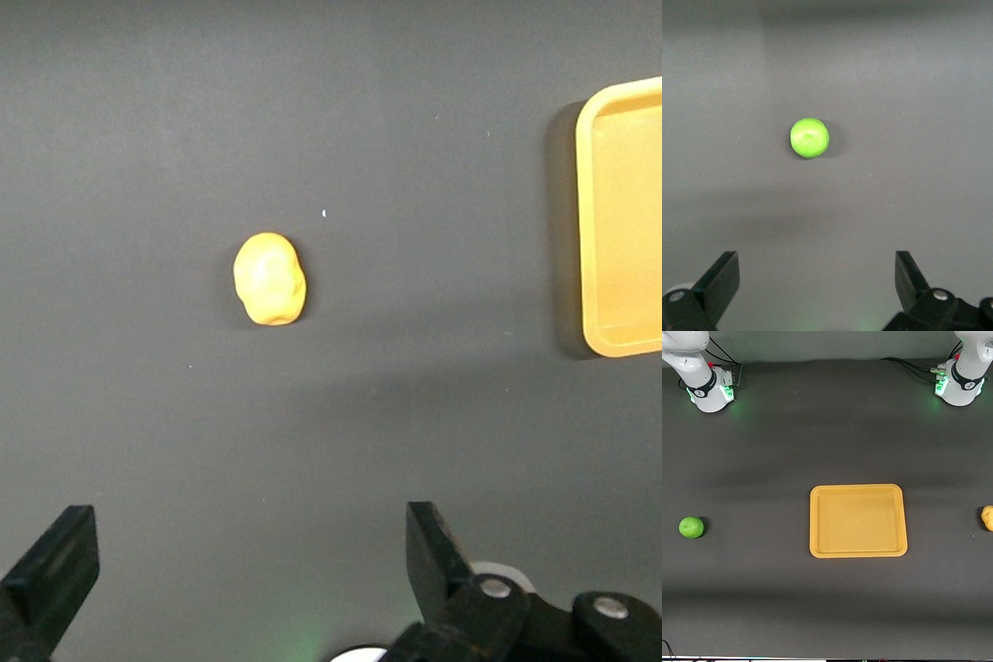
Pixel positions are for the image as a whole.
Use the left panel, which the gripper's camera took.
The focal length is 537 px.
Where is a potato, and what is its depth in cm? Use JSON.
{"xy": [270, 279], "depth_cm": 51.1}
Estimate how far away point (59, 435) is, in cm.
61.1
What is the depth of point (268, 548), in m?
0.64
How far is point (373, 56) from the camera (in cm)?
50.7
